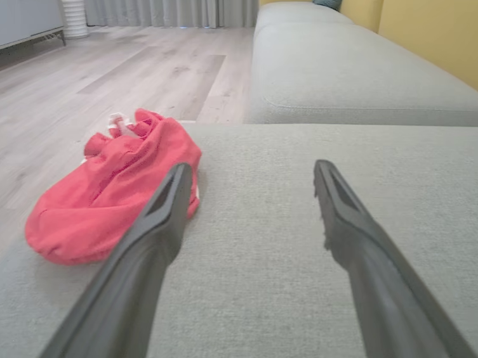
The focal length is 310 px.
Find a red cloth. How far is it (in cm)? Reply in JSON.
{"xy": [88, 208], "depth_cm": 25.0}
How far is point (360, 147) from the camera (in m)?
0.423
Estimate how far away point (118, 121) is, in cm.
32.7
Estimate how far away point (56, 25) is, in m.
2.634
